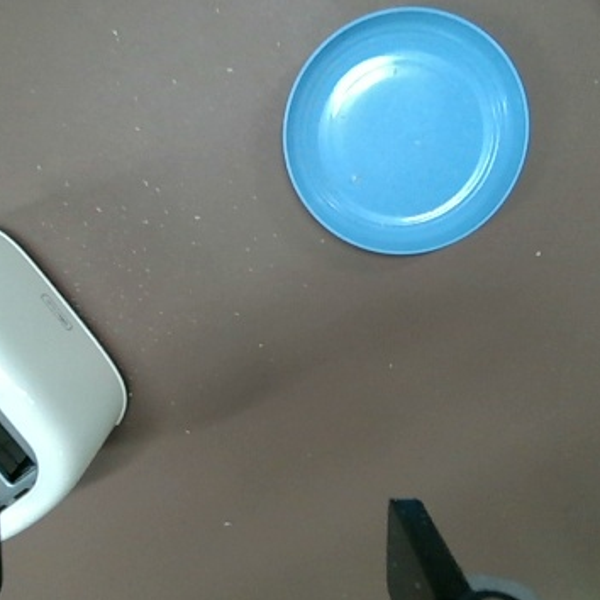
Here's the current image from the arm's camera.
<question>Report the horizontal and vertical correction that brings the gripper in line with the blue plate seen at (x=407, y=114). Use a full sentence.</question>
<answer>Move 0.150 m right and 0.153 m up to align with the blue plate.</answer>
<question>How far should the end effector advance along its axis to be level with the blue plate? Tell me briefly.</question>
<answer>About 0.395 m.</answer>
